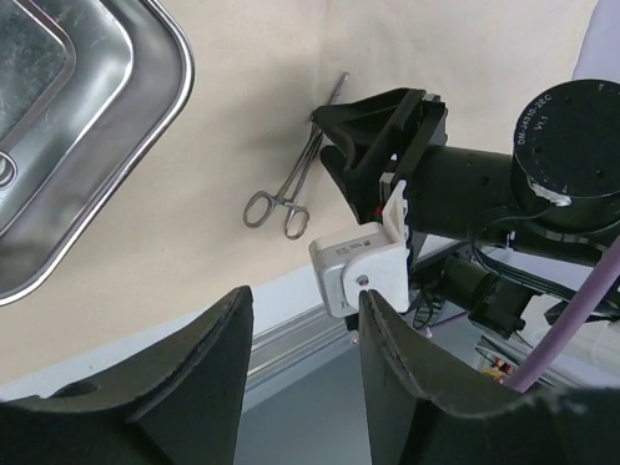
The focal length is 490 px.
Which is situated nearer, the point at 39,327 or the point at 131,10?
the point at 131,10

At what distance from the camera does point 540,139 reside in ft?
0.688

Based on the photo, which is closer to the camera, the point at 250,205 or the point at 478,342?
the point at 250,205

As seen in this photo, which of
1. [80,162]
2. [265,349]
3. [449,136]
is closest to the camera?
[80,162]

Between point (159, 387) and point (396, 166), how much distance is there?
23.5 centimetres

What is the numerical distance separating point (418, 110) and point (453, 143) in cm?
26.0

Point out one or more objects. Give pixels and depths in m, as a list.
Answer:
- tray [77, 86]: 0.250 m

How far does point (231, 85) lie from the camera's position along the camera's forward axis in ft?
1.031

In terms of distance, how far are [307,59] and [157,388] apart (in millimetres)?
313

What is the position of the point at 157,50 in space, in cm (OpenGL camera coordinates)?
(-7.7, 9.2, -25.1)

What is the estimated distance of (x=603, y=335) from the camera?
47.1 centimetres

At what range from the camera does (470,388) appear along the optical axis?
74mm

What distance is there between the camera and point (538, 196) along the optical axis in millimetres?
226

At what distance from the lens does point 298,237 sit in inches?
16.62

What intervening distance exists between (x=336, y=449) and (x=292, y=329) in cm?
29.3

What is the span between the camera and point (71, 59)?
244 mm

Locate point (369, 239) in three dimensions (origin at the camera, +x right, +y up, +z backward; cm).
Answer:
(2.9, -0.4, -23.9)

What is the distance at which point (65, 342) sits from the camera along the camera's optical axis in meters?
0.305
